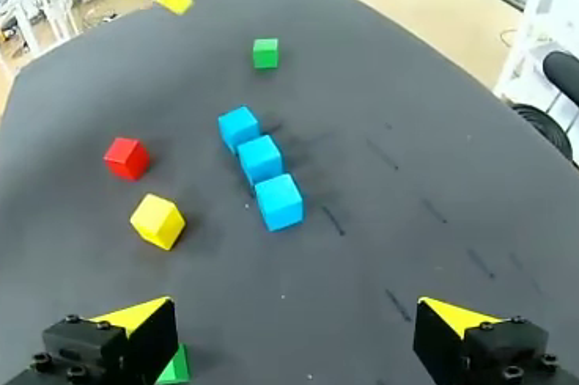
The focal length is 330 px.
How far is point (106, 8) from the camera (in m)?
2.387
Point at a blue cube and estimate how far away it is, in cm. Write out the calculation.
Location: (282, 206)
Endpoints: (272, 179), (288, 225)
Size in the image = sqrt((288 - 272)^2 + (225 - 179)^2) = 49 px
Real size ≈ 3.9 cm
Distance from the camera = focal length * real size / size in the image = 330 * 3.9 / 49 = 26.3 cm
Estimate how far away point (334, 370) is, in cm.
20.5
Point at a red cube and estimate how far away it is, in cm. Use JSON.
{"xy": [128, 157], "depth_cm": 28.5}
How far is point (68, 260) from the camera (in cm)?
24.8
